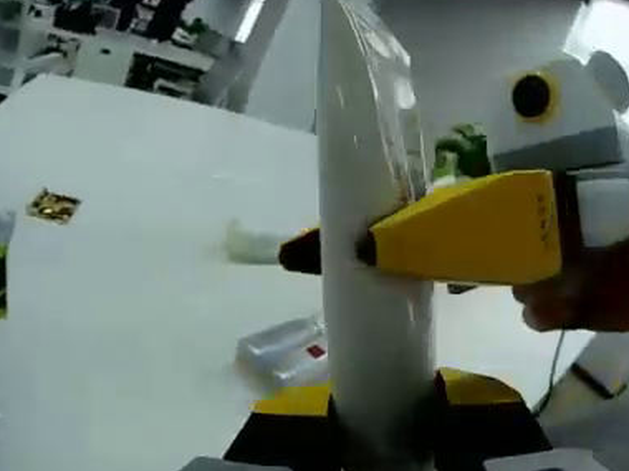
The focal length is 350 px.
**Please give distance of the white table seen at (133, 147) from the white squeeze tube seen at (366, 147).
A) 6.6 inches
B) 12.8 inches
C) 24.8 inches
D) 48.3 inches**
C)

**need distance the red label seen at (316, 352) to the spot at pixel (93, 180)
A) 32.2 inches
B) 15.5 inches
C) 7.4 inches**
B)

**How far away does the red label seen at (316, 352) sit from the point where this was shot?
A) 4.0 inches
B) 11.5 inches
C) 5.7 inches
D) 8.1 inches**
B)

